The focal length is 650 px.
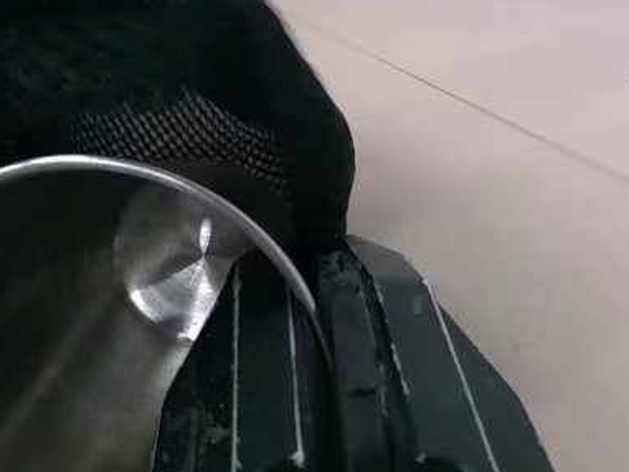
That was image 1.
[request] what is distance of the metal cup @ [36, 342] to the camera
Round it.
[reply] The estimated depth of the metal cup @ [36, 342] from the camera is 11 cm.
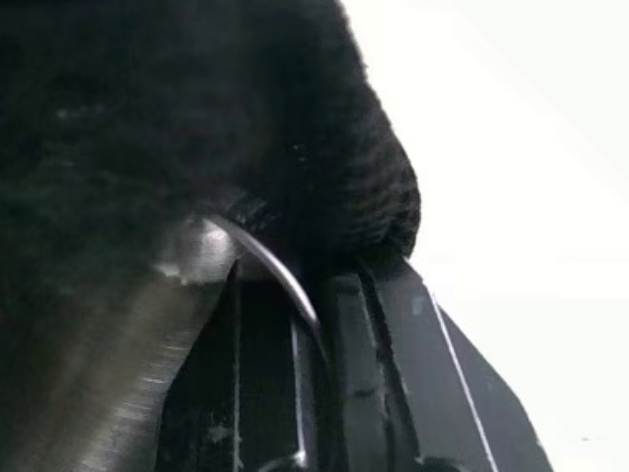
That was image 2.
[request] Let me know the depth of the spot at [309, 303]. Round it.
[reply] From the viewpoint of this photo, the spot at [309, 303] is 7 cm away.
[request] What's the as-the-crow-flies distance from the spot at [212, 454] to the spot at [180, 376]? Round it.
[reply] Measured point to point, the spot at [212, 454] and the spot at [180, 376] are 1 cm apart.
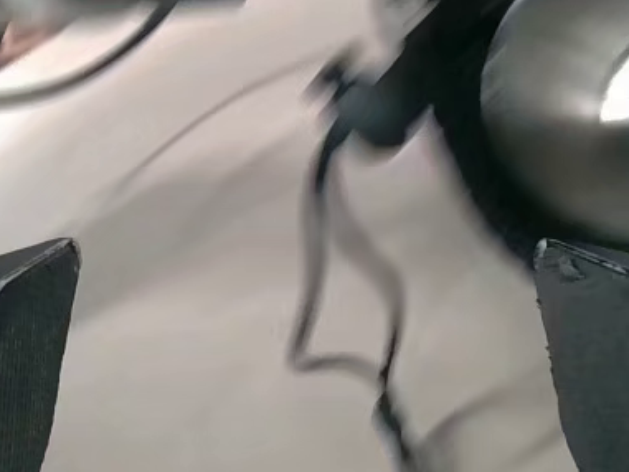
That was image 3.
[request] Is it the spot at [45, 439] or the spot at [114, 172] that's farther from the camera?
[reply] Between the spot at [45, 439] and the spot at [114, 172], the object deeper in the scene is the spot at [114, 172].
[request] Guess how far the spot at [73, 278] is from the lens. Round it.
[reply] The camera sees the spot at [73, 278] at a depth of 10 cm.
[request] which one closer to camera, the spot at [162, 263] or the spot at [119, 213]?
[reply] Of the spot at [162, 263] and the spot at [119, 213], the one in front from the camera's view is the spot at [162, 263].
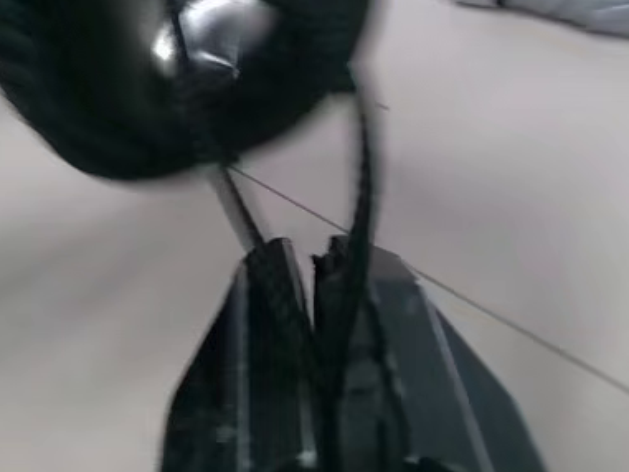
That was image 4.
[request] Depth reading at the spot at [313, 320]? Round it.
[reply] Along the camera's viewing axis, the spot at [313, 320] is 8 cm out.
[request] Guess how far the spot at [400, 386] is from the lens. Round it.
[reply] Seen from the camera, the spot at [400, 386] lies at a depth of 7 cm.
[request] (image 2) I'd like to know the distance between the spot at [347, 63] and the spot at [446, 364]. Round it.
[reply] Between the spot at [347, 63] and the spot at [446, 364], the distance is 3 cm.
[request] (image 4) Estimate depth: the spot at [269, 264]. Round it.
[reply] The camera is separated from the spot at [269, 264] by 8 cm.
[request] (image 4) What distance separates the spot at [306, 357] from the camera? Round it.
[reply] The distance between the lens and the spot at [306, 357] is 7 cm.
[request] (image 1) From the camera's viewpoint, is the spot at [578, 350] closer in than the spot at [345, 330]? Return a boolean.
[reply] False
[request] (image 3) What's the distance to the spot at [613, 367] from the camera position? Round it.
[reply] The camera sees the spot at [613, 367] at a depth of 9 cm.
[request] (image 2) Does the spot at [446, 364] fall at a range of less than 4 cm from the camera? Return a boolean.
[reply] False
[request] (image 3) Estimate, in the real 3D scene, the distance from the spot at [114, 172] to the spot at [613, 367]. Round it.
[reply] The real-world distance between the spot at [114, 172] and the spot at [613, 367] is approximately 27 cm.
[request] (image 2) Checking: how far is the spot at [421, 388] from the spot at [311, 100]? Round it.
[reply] distance from the spot at [421, 388] to the spot at [311, 100] is roughly 3 cm
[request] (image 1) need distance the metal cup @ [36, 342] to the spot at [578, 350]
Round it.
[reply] As the crow flies, the metal cup @ [36, 342] to the spot at [578, 350] is 12 cm.
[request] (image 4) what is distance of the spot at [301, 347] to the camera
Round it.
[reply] The photo places the spot at [301, 347] at a depth of 7 cm.
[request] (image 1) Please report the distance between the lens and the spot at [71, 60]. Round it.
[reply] The spot at [71, 60] is at a depth of 7 cm.
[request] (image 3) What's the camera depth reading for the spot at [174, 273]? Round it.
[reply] The spot at [174, 273] lies at roughly 24 cm from the camera.
